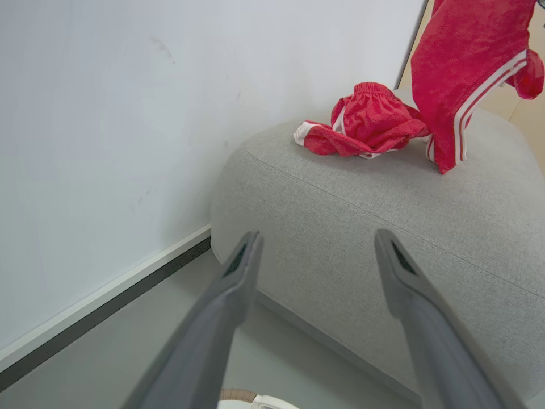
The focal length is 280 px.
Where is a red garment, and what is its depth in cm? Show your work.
Location: (376, 122)
Endpoints: (311, 150), (403, 103)
Size in pixels = sqrt((403 - 311)^2 + (150 - 103)^2) = 103 px
Physical size ≈ 14.3 cm
Depth = focal length * physical size / size in pixels = 280 * 14.3 / 103 = 38.9 cm
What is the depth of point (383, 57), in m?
1.128
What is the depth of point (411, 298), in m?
0.076
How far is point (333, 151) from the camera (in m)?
0.405
